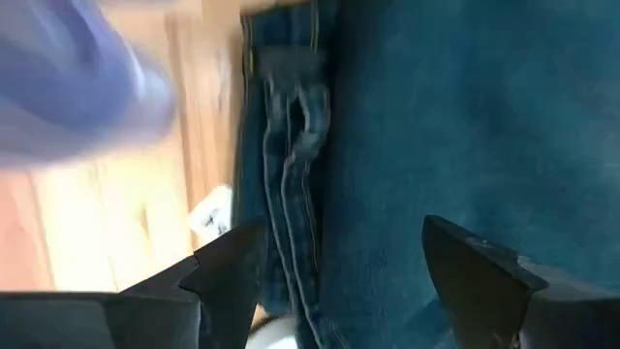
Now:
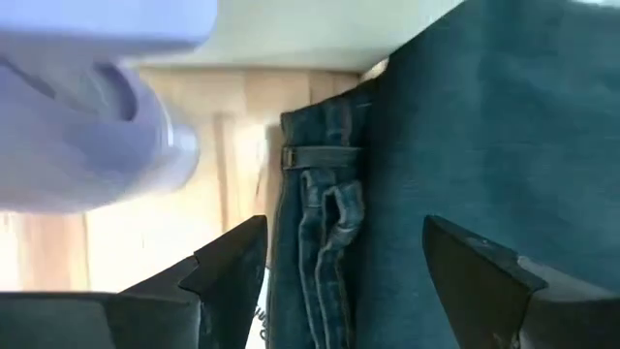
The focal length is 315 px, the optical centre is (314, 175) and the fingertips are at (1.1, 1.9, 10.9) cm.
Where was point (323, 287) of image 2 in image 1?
[289, 204]
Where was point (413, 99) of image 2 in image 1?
[386, 5]
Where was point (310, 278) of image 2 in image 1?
[276, 195]
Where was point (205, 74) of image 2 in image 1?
out of view
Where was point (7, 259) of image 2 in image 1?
out of view
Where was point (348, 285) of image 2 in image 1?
[314, 195]
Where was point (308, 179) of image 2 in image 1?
[271, 86]
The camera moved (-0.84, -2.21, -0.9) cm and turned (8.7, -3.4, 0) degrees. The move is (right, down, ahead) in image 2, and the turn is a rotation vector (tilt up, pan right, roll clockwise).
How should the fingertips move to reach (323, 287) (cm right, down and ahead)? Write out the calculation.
Same point in image 1: (289, 204)
Lens distortion: small
Without the rotation = (289, 204) rotated by (-8.7, 3.4, 0) degrees = (307, 253)
Shift in y = 253 - 287 = -34 px
Pixels from centre = 253 - 175 = 78 px
Depth = (focal length * move down - pixels from centre * move ahead) / shift = (315 * (-2.21) - 78 * (-0.9)) / (-34) = (-696.15 - (-70.2)) / (-34) = -625.95 / (-34) = 18.4 cm
Right of the camera = (x - centre x) * depth / focal length = (323 - 314) * 18.4 / 315 = 0.5 cm
Down from the camera = (y - centre y) * depth / focal length = (287 - 175) * 18.4 / 315 = 6.5 cm
Offset = (right, down, depth) - fingertips = (0.5, 6.5, 18.4) - (1.1, 1.9, 10.9) = (-0.6, 4.6, 7.5) cm
Is that point where the fingertips would close? no
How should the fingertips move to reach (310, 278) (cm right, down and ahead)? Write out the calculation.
Same point in image 1: (276, 195)
Lens distortion: small
Without the rotation = (276, 195) rotated by (-8.7, 3.4, 0) degrees = (294, 244)
Shift in y = 244 - 278 = -34 px
Pixels from centre = 244 - 175 = 69 px
Depth = (focal length * move down - pixels from centre * move ahead) / shift = (315 * (-2.21) - 69 * (-0.9)) / (-34) = (-696.15 - (-62.1)) / (-34) = -634.05 / (-34) = 18.6 cm
Right of the camera = (x - centre x) * depth / focal length = (310 - 314) * 18.6 / 315 = -0.2 cm
Down from the camera = (y - centre y) * depth / focal length = (278 - 175) * 18.6 / 315 = 6.1 cm
Offset = (right, down, depth) - fingertips = (-0.2, 6.1, 18.6) - (1.1, 1.9, 10.9) = (-1.3, 4.2, 7.7) cm
Is that point where the fingertips would close? no
